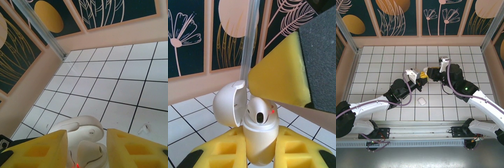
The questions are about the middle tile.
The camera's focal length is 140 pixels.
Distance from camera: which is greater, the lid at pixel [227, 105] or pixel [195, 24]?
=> pixel [195, 24]
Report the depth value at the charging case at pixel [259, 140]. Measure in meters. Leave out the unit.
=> 0.069
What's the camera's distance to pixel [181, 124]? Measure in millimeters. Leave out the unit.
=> 481
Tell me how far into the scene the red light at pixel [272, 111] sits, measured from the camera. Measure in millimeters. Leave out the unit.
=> 76
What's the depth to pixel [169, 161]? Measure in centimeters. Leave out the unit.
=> 36.1
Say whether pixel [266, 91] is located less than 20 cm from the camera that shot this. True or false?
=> true
